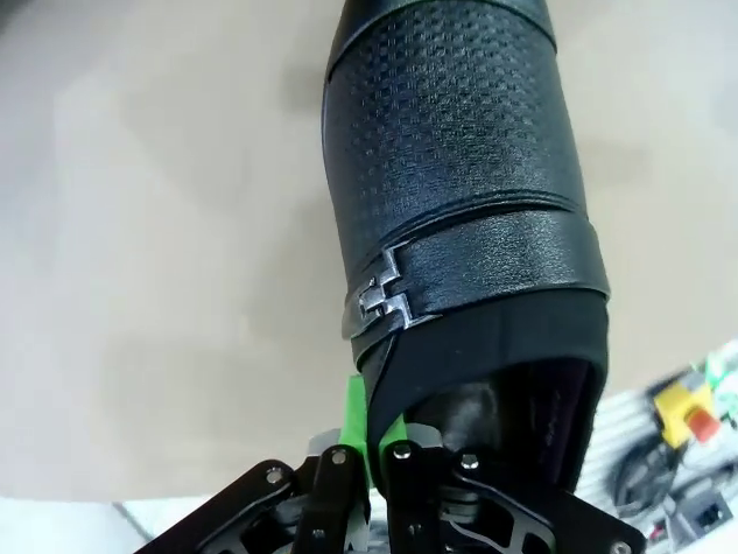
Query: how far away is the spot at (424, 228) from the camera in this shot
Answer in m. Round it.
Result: 0.11 meters
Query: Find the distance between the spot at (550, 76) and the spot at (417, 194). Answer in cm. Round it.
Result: 6 centimeters
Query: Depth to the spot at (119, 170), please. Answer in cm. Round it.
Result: 20 centimeters
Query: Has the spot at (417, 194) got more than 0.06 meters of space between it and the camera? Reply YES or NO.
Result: YES
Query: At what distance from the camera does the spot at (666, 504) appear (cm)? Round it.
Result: 54 centimeters
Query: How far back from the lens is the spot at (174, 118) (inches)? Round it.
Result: 7 inches
